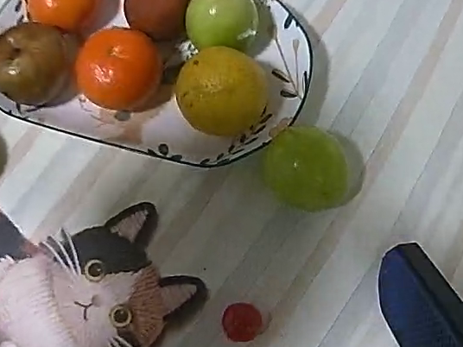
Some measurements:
> For a person standing where the camera is and facing the same way, which hand, right or left, is nearer to the oval patterned plate at pixel (301,68)?
Right
> To slide the green apple at pixel (306,167) toward the centre of the photo, which side of it should I push, right or left?
Right
